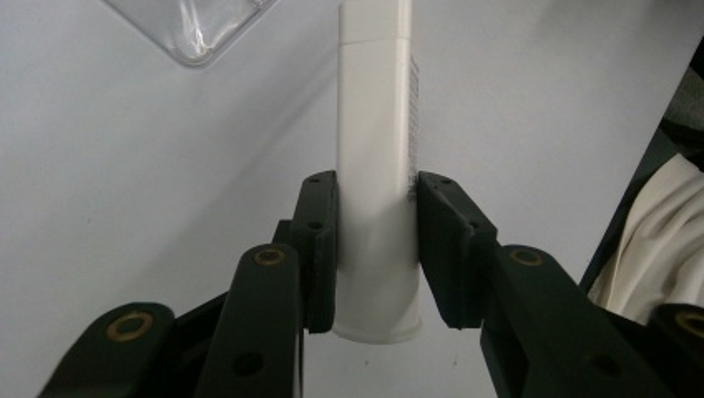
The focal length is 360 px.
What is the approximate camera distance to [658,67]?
0.782ft

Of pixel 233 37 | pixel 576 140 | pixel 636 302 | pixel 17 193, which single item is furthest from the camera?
pixel 636 302

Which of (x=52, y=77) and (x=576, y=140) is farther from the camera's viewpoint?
(x=576, y=140)

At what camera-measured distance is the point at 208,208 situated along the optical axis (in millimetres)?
144

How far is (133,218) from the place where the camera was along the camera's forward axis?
137 mm

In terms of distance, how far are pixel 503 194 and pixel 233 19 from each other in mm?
155

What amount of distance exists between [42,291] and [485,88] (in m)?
0.215

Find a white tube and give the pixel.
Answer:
(376,166)

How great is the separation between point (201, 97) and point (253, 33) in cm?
3.8

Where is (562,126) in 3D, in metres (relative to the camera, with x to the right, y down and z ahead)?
(0.122, -0.041, 0.205)

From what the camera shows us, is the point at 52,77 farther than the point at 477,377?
No

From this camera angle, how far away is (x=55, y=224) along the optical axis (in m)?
0.130

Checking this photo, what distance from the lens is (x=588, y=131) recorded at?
211 millimetres

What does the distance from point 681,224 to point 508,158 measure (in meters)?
0.182

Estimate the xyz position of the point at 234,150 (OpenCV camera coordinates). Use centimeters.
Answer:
(-4.8, -2.0, 15.1)

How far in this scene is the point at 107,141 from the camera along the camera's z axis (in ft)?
0.454

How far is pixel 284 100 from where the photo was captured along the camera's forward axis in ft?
0.526

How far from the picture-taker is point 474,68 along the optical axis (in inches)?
7.61
